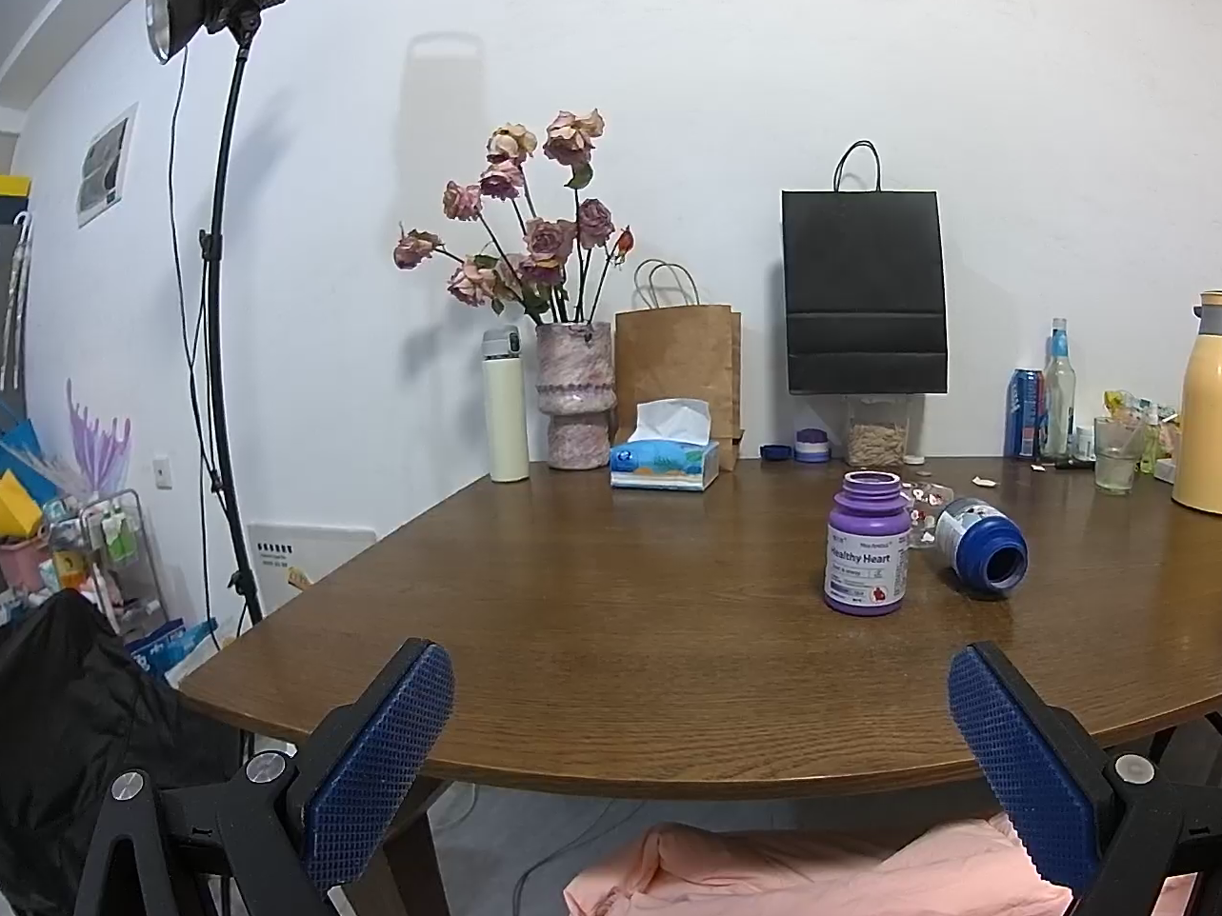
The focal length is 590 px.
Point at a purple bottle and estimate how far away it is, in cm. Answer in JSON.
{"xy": [866, 558], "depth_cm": 41.0}
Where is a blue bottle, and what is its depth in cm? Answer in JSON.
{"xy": [985, 542], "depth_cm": 42.7}
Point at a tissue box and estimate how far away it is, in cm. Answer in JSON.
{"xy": [666, 466], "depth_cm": 79.8}
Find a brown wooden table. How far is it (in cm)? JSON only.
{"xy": [609, 610], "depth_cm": 44.4}
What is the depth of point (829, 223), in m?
0.84
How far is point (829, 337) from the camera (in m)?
0.88
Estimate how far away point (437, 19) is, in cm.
86.7
